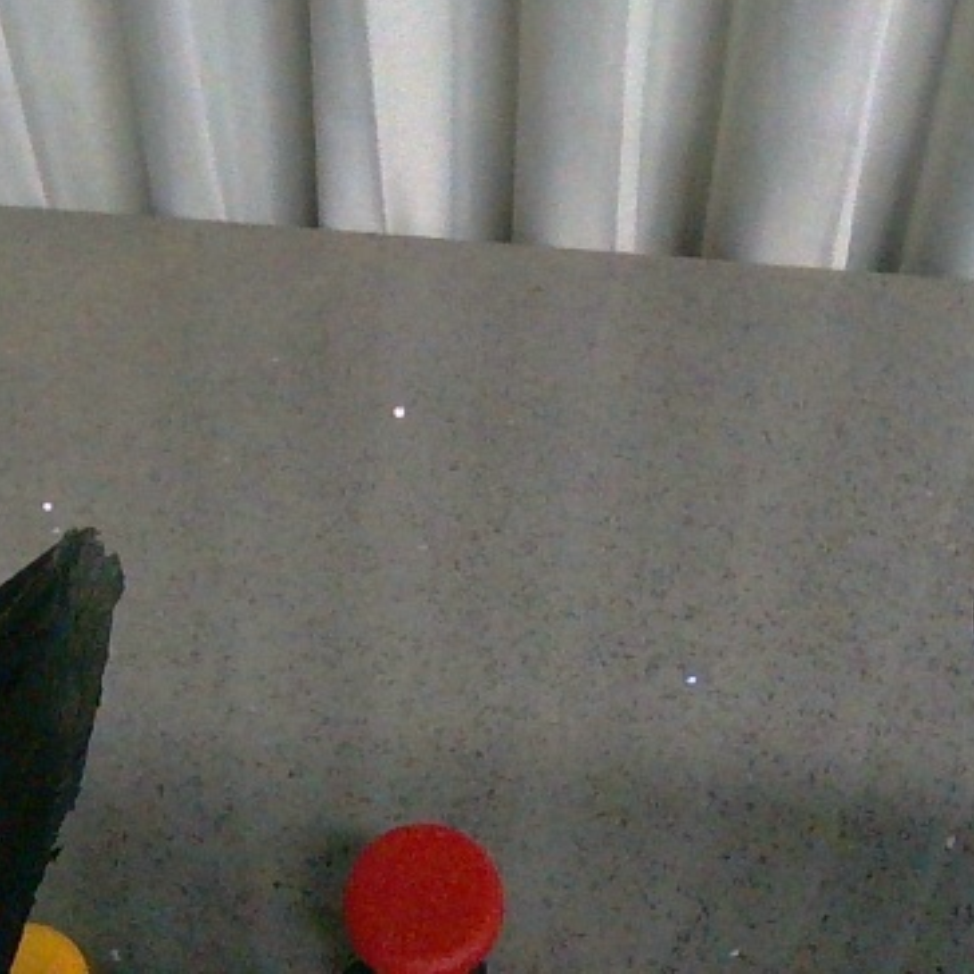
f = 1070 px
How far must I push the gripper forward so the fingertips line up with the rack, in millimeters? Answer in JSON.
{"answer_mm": null}

Give the end-effector-frame move to the red-capped button at [426, 903], all three parts. Report lengths in millimeters. Answer in JSON. Count right and up and forward as positive.
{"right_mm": -11, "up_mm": -169, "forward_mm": 74}

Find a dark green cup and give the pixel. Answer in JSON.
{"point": null}

